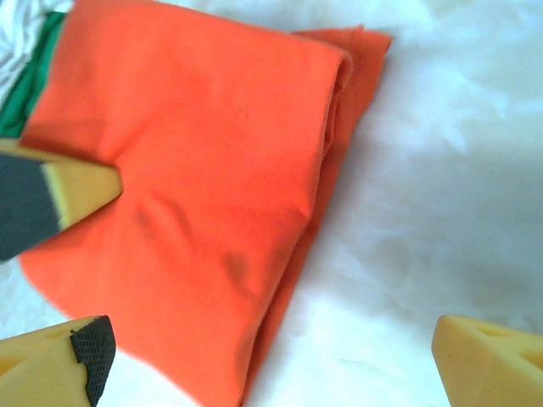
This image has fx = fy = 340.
To bring the fingertips to the orange cloth near (225, 119), the gripper must move 2.4 cm to the left, 3.9 cm up and 10.4 cm forward.
